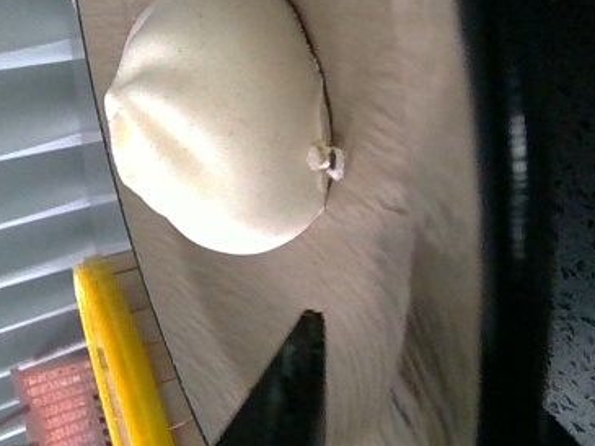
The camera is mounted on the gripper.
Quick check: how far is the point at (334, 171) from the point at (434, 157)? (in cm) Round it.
Close to 6 cm.
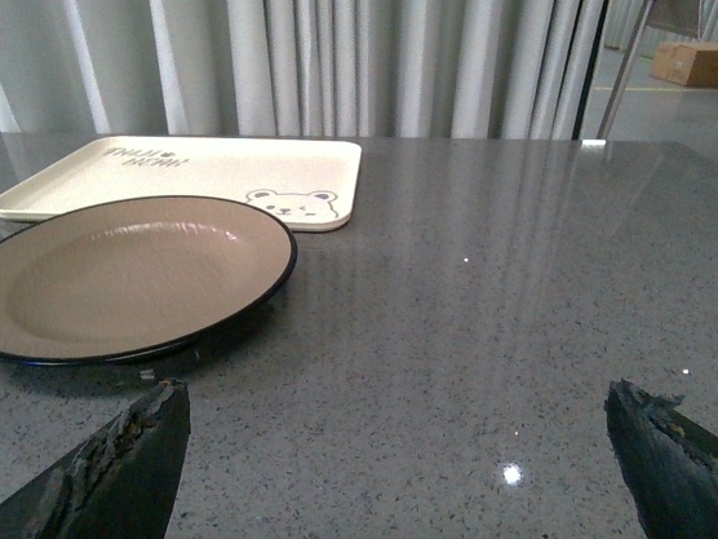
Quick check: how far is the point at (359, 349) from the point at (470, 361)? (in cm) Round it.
Close to 7 cm.
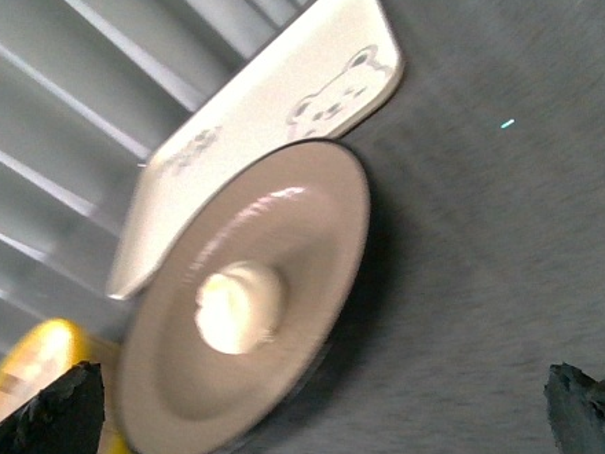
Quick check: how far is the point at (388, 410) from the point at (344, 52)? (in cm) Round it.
Close to 37 cm.
